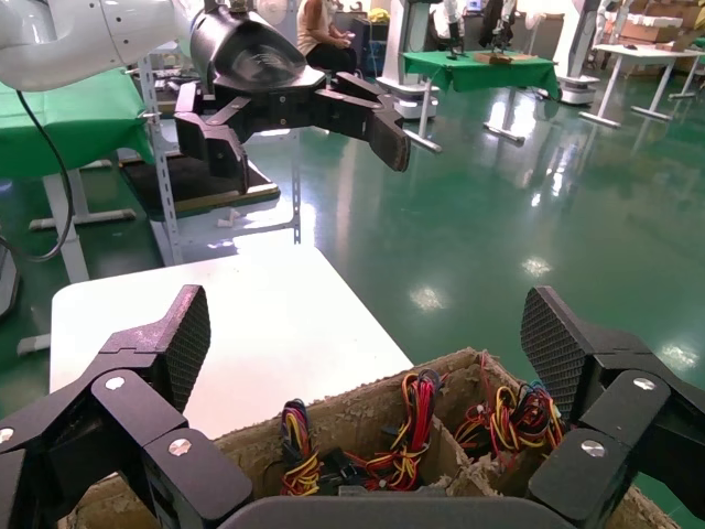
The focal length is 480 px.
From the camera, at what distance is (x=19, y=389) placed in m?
1.542

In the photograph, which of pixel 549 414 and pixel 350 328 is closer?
pixel 549 414

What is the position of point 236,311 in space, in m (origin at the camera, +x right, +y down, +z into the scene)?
(-0.232, 0.093, 0.949)

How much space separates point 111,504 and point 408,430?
24.2 cm

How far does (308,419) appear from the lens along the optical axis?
390 millimetres

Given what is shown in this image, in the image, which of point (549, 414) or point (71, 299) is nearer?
point (549, 414)

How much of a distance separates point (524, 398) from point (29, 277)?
7.436 ft

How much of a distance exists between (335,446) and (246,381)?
395mm

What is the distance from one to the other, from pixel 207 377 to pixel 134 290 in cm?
32.1

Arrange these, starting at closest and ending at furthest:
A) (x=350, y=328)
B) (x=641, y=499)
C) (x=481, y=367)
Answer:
1. (x=641, y=499)
2. (x=481, y=367)
3. (x=350, y=328)

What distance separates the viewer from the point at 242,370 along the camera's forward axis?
2.675ft

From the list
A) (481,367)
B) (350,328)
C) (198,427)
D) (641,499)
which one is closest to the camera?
(641,499)

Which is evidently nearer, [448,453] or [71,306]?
[448,453]

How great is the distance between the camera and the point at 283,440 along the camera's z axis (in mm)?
391

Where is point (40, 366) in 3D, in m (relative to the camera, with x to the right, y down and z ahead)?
(-1.099, 0.359, 1.632)

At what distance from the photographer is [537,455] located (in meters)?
0.402

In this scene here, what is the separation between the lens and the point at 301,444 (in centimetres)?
38.1

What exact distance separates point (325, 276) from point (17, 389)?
1226 mm

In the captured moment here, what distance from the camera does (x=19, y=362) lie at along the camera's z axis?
164.5cm

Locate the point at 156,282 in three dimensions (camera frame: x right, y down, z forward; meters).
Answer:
(-0.424, 0.039, 1.024)

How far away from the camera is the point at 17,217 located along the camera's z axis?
99.23 inches

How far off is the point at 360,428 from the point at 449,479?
0.297 feet

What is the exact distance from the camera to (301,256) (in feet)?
3.703
